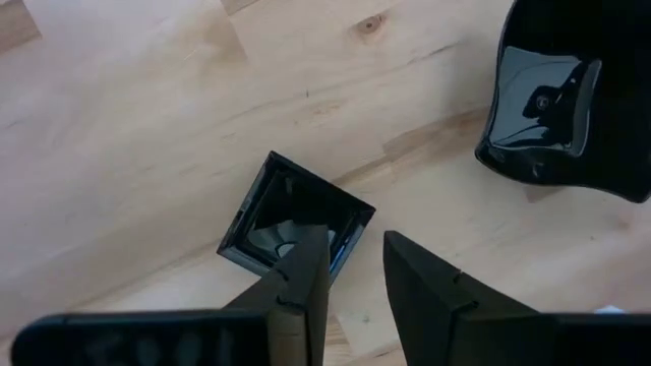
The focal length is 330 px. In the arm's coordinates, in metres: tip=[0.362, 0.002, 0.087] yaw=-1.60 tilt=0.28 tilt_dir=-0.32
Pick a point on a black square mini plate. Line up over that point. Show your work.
Black square mini plate: pixel (292, 201)
Going straight down, the gripper lands at: (337, 211)
Error right in the picture: about -0.024 m
Error up in the picture: about 0.005 m
Picture right, in the arm's axes = (cos(yaw), sin(yaw)) = (cos(-1.60), sin(-1.60)) = (-0.029, -1.000)
Picture up, in the arm's axes = (-sin(yaw), cos(yaw)) = (1.000, -0.029)
Move = error right * picture right + error up * picture up = -0.024 * (-0.029, -1.000) + 0.005 * (1.000, -0.029) = (0.006, 0.024) m
Goal = tip + move = (0.362, 0.002) + (0.006, 0.024) = (0.368, 0.026) m
Length of the move = sqrt(0.006^2 + 0.024^2) = 0.025 m
Lined up before the move (within 0.02 m)? 0.025 >= 0.02, so no
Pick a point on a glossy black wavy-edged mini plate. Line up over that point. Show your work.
Glossy black wavy-edged mini plate: pixel (566, 137)
Going straight down, the gripper lands at: (337, 211)
Error right in the picture: about 0.121 m
Error up in the picture: about 0.039 m
Picture right, in the arm's axes = (cos(yaw), sin(yaw)) = (cos(-1.60), sin(-1.60)) = (-0.029, -1.000)
Picture up, in the arm's axes = (-sin(yaw), cos(yaw)) = (1.000, -0.029)
Move = error right * picture right + error up * picture up = 0.121 * (-0.029, -1.000) + 0.039 * (1.000, -0.029) = (0.035, -0.122) m
Goal = tip + move = (0.362, 0.002) + (0.035, -0.122) = (0.397, -0.120) m
Length of the move = sqrt(0.035^2 + (-0.122)^2) = 0.127 m
Lined up before the move (within 0.02 m)? 0.127 >= 0.02, so no
